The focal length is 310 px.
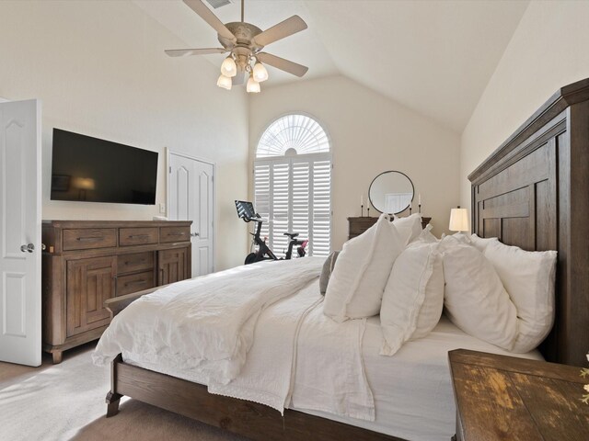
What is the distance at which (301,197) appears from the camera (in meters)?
5.53

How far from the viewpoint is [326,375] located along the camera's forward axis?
1.26 metres

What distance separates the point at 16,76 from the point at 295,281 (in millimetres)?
2880

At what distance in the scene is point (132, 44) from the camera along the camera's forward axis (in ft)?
11.8

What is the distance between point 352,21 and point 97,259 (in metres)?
3.30

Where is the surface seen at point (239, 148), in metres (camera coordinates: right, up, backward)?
(-1.00, 1.33, -5.63)

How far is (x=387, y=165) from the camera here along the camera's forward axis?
4.93m

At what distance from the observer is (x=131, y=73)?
358 centimetres

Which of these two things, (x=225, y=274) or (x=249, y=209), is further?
(x=249, y=209)

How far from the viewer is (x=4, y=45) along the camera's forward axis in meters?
2.48

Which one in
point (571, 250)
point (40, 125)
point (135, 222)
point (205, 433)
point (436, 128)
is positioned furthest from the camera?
point (436, 128)

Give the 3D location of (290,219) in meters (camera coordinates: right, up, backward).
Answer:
(-0.08, 0.03, -5.59)

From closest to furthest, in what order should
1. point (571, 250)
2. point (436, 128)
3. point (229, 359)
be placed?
point (571, 250)
point (229, 359)
point (436, 128)

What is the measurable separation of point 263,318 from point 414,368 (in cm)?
68

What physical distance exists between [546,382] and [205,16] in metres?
2.76

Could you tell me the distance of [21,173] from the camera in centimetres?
244

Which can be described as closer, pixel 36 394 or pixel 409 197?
pixel 36 394

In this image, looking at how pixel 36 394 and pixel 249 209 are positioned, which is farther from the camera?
pixel 249 209

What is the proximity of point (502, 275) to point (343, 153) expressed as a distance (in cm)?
409

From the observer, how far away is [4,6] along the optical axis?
247 centimetres

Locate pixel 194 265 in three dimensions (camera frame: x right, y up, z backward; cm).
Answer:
(-149, -68, -459)

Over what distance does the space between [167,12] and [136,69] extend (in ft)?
2.60

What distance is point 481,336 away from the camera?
122 cm
